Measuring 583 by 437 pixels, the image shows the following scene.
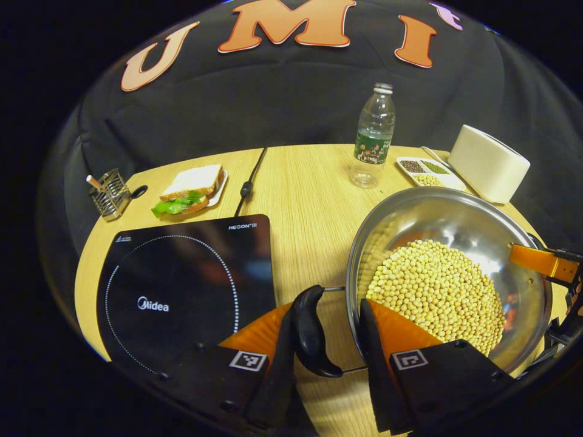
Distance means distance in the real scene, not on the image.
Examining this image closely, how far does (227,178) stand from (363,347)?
0.401 meters

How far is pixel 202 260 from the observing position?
0.618 feet

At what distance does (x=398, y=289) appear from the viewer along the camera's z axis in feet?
0.529

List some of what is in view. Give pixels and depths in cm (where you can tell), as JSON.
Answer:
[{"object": "steel pot", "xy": [426, 212], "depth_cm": 18.6}, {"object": "plate", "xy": [220, 191], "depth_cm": 34.5}, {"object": "white appliance", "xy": [489, 164]}, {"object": "water bottle", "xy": [371, 143]}, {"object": "metal rack", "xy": [110, 194]}, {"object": "black induction cooktop", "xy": [182, 292], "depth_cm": 16.0}]

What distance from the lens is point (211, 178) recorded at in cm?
33.4

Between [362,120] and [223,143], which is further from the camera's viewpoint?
[223,143]

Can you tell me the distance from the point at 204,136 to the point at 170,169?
0.143 meters

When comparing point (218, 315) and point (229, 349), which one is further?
point (218, 315)

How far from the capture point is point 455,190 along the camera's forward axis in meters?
0.170

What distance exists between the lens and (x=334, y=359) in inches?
5.40

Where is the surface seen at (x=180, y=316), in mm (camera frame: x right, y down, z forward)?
(-113, 102, 141)

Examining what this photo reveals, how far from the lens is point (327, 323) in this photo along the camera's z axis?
0.556 feet

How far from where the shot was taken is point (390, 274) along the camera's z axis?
0.177m

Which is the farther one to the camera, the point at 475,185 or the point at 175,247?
the point at 475,185

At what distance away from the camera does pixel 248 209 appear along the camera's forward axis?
31.2 centimetres

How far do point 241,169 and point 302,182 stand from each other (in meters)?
0.154

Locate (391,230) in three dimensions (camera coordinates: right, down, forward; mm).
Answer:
(105, 14, 186)

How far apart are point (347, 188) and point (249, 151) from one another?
0.315 meters
